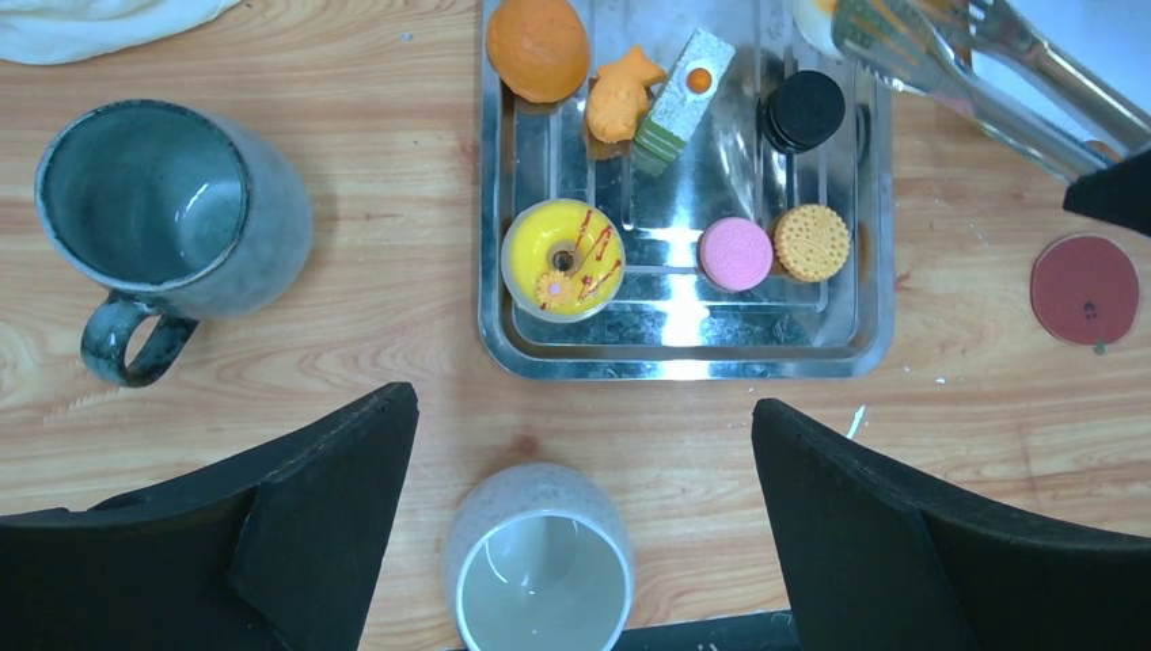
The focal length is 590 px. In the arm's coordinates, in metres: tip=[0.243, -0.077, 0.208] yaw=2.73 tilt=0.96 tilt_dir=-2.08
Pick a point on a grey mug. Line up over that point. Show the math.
Grey mug: pixel (174, 204)
Where the gripper would land: (536, 389)
Offset right in the picture ≈ -0.197 m
Offset up in the picture ≈ 0.094 m
Picture right, in the arm's axes = (cos(yaw), sin(yaw)) = (cos(2.73), sin(2.73)) = (-0.916, 0.400)
Picture up, in the arm's axes = (-sin(yaw), cos(yaw)) = (-0.400, -0.916)
Move = offset right × picture right + offset up × picture up = -0.197 × (-0.916, 0.400) + 0.094 × (-0.400, -0.916) = (0.143, -0.165) m
Goal = tip + move = (0.243, -0.077) + (0.143, -0.165) = (0.386, -0.242) m
Length of the move = √(0.143² + (-0.165)²) = 0.218 m
Lined up before the move (within 0.02 m)? 0.218 ≥ 0.02, so no
